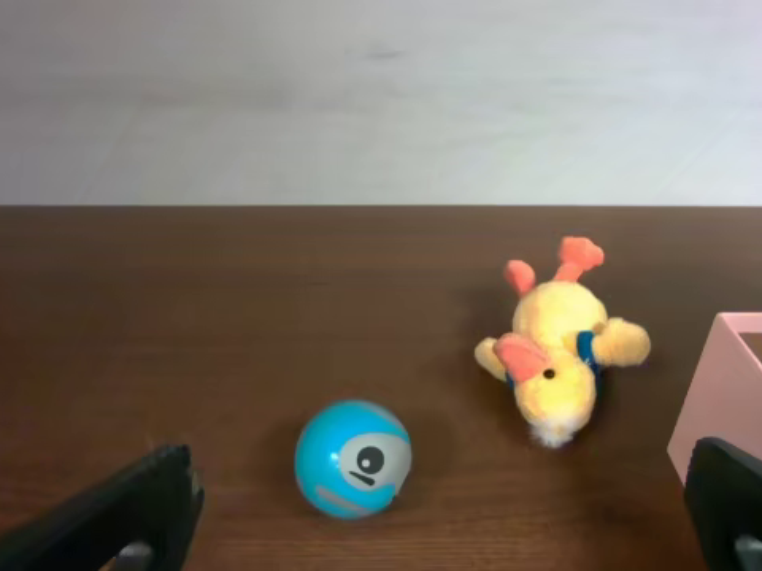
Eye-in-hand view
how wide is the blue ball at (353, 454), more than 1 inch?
Yep
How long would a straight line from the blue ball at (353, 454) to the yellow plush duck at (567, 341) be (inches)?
6.1 inches
